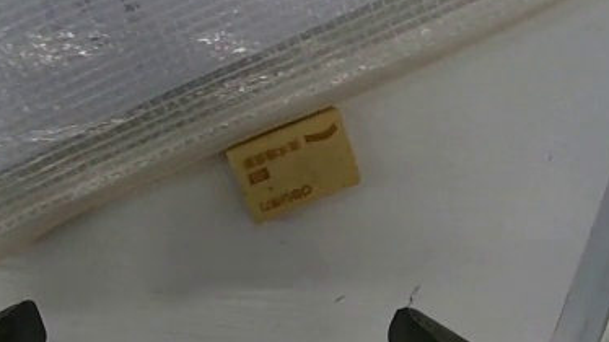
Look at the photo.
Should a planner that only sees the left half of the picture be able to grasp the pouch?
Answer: Yes
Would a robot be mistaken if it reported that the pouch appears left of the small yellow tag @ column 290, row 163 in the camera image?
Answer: No
